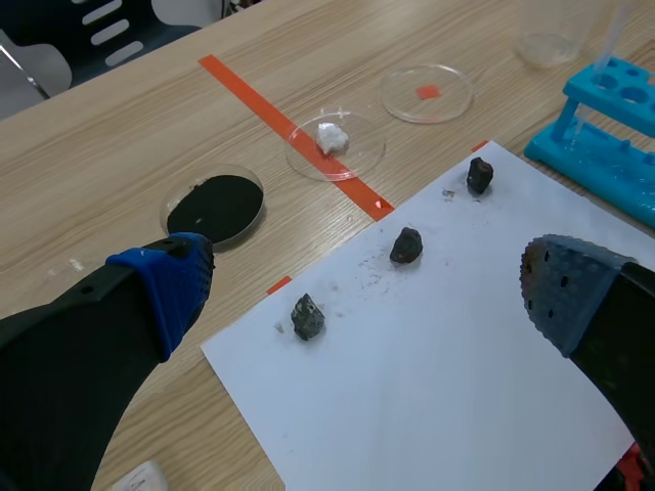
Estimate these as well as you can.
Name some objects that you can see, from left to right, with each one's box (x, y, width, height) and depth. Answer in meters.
1. black chair: [0, 0, 200, 87]; 0.912 m
2. petri dish: [160, 165, 105, 88]; 0.345 m
3. orange tape strip: [199, 55, 195, 166]; 0.339 m
4. white paper sheet: [203, 143, 452, 348]; 0.260 m
5. petri dish: [285, 108, 100, 73]; 0.371 m
6. dark rock: [291, 294, 33, 47]; 0.261 m
7. white rock: [317, 123, 32, 32]; 0.363 m
8. petri dish: [381, 64, 92, 60]; 0.407 m
9. dark rock: [390, 227, 33, 37]; 0.289 m
10. dark rock: [467, 158, 26, 35]; 0.317 m
11. clear plastic cup: [515, 0, 91, 68]; 0.394 m
12. blue test tube rack: [524, 57, 131, 171]; 0.311 m
13. plastic pipette: [571, 0, 59, 145]; 0.253 m

